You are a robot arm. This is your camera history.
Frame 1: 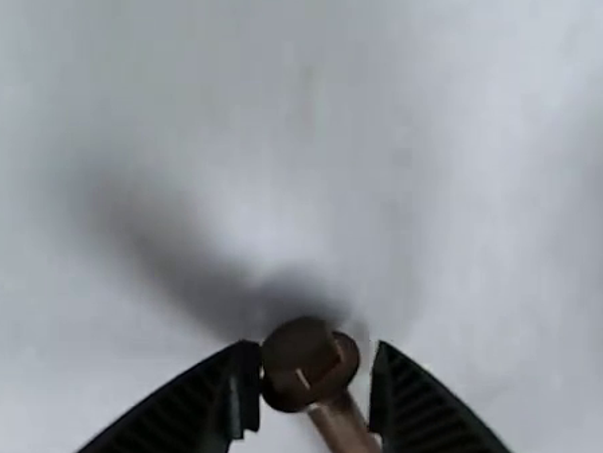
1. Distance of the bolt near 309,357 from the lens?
12.4 centimeters
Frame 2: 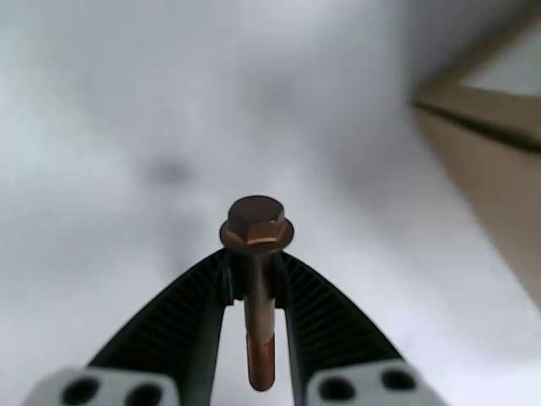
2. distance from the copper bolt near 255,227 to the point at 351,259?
7.2 centimeters
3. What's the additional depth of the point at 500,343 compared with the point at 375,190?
4.5 centimeters
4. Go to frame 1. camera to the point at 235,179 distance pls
12.6 centimeters
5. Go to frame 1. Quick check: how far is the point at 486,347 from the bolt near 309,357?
4.8 centimeters
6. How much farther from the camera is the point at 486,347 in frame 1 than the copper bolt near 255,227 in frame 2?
3.4 centimeters
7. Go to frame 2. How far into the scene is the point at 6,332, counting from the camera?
15.1 centimeters
